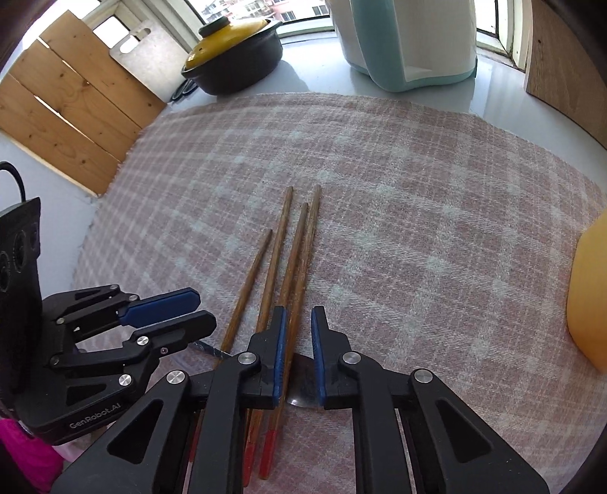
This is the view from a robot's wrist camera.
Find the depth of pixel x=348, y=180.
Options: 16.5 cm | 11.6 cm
16.5 cm
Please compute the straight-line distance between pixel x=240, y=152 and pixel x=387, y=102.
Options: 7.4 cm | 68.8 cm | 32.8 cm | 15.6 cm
15.6 cm
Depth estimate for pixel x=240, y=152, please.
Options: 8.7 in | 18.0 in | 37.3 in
8.7 in
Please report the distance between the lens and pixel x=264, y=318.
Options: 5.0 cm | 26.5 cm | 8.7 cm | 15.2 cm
15.2 cm
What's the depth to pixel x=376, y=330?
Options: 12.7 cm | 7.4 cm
12.7 cm
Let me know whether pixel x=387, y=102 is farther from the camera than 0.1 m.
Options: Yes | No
Yes
